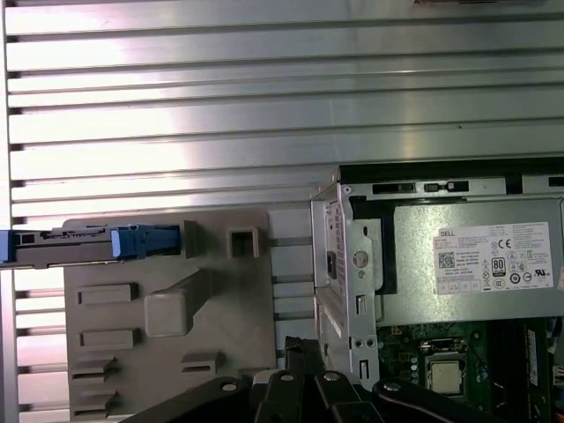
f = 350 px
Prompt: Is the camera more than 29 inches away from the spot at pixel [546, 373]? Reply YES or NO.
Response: NO

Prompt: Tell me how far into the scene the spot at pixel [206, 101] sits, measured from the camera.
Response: Roughly 15.0 inches.

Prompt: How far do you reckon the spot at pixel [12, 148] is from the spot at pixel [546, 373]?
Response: 23.3 inches

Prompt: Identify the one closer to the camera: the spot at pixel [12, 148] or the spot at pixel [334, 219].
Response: Should be the spot at pixel [334, 219].

